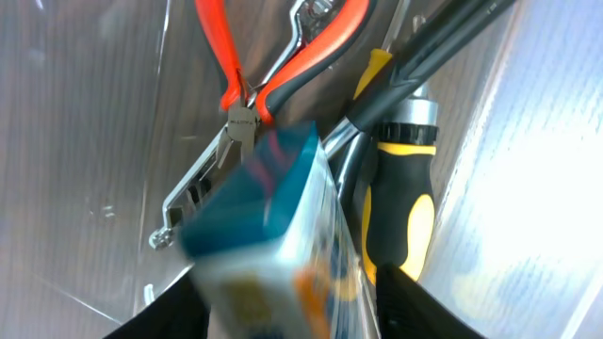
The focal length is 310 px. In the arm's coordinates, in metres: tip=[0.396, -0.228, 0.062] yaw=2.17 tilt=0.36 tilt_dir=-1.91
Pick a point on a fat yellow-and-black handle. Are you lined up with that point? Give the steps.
Fat yellow-and-black handle: at (399, 213)
Where the gripper would land: (331, 212)
Error right in the image ≈ 0.031 m
Error up in the image ≈ 0.014 m
Image right, in the arm's axes = (cos(yaw), sin(yaw)) = (cos(2.17), sin(2.17)) = (-0.564, 0.826)
Image up, in the arm's axes = (-sin(yaw), cos(yaw)) = (-0.826, -0.564)
Move = error right · image right + error up · image up = 0.031 · (-0.564, 0.826) + 0.014 · (-0.826, -0.564) = (-0.029, 0.018) m
Goal = tip + move = (0.396, -0.228) + (-0.029, 0.018) = (0.367, -0.210) m
Distance to move = √((-0.029)² + 0.018²) = 0.034 m
Lined up (within 0.02 m)? 0.034 ≥ 0.02, so no
